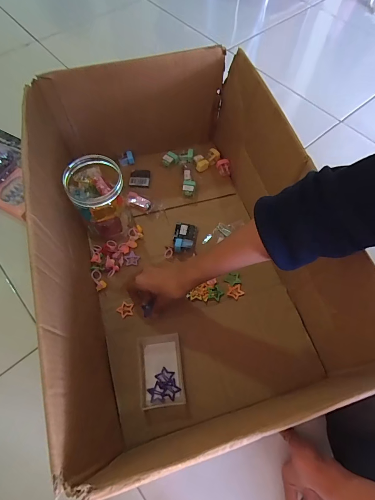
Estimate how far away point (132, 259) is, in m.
0.529
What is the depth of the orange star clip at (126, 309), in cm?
48.8
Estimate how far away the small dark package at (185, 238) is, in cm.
54.0
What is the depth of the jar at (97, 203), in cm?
50.1
